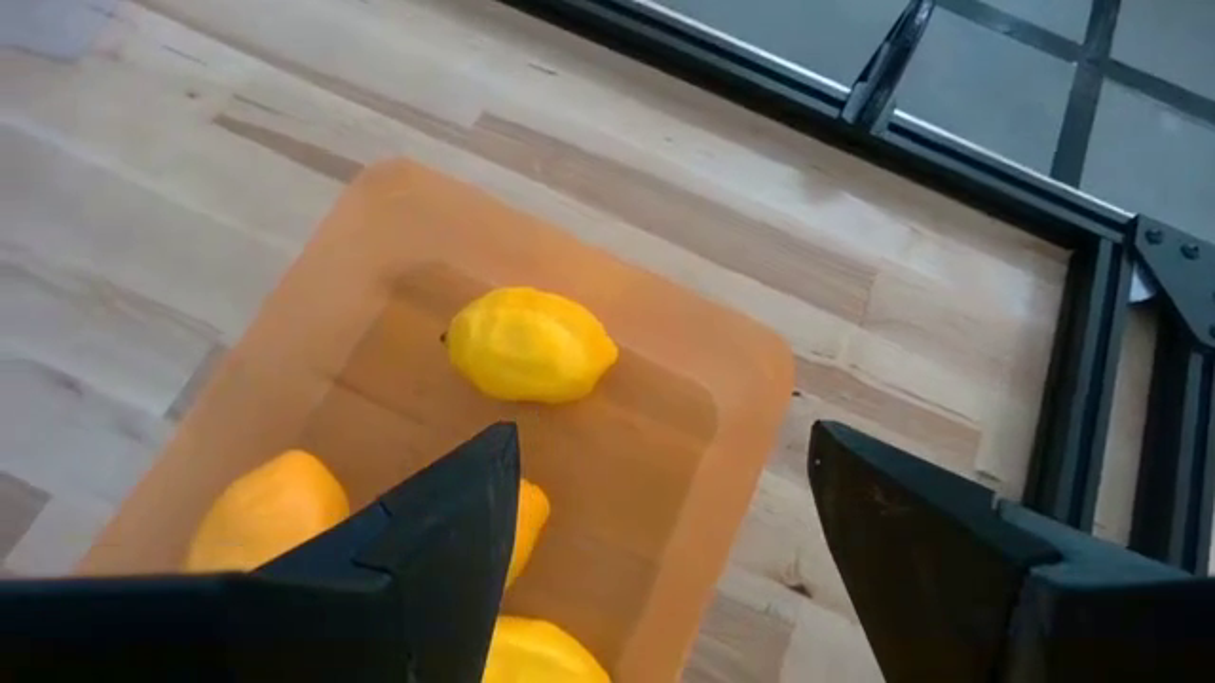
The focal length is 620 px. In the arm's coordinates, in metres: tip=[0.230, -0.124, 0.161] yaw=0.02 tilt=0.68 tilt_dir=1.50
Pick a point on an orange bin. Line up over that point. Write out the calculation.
Orange bin: at (335, 386)
Spot straight below the gripper: (614, 505)
Error right in the picture ≈ -0.127 m
Error up in the picture ≈ 0.051 m
Picture right, in the arm's axes = (cos(yaw), sin(yaw)) = (cos(0.02), sin(0.02)) = (1.000, 0.020)
Picture up, in the arm's axes = (-sin(yaw), cos(yaw)) = (-0.020, 1.000)
Move = error right × picture right + error up × picture up = -0.127 × (1.000, 0.020) + 0.051 × (-0.020, 1.000) = (-0.128, 0.048) m
New position = tip + move = (0.230, -0.124) + (-0.128, 0.048) = (0.102, -0.076) m
Distance to move = √((-0.128)² + 0.048²) = 0.137 m
Lined up before the move (within 0.02 m)? 0.137 ≥ 0.02, so no
